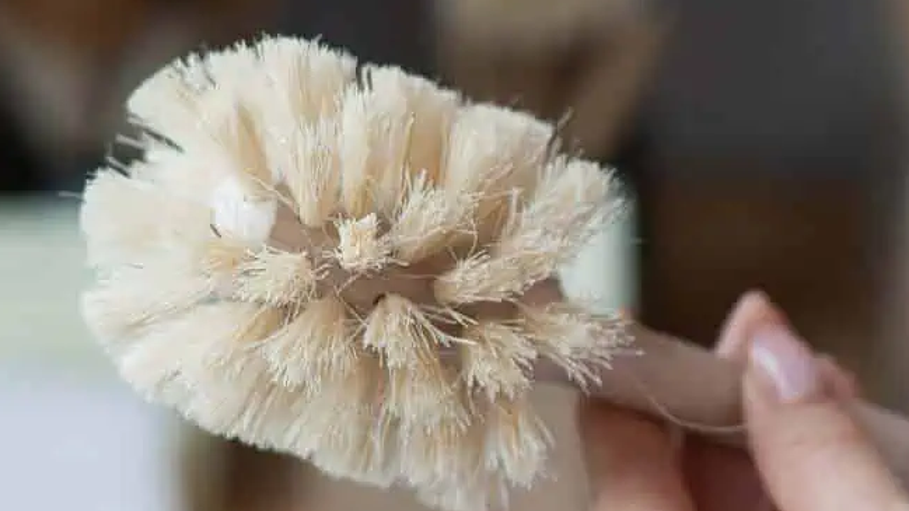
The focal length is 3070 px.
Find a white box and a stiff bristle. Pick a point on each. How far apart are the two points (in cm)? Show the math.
White box: pixel (14, 476), depth ≈ 105.5 cm
Stiff bristle: pixel (349, 266), depth ≈ 67.2 cm
Difference in the image plane ≈ 14.7 cm
Depth difference = 105.5 − 67.2 = 38.3 cm
Distance = √(difference in the image plane² + depth difference²) = √(14.7² + 38.3²) = 41.0 cm
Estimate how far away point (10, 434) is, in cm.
105.0
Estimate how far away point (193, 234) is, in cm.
67.4
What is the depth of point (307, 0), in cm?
124.2
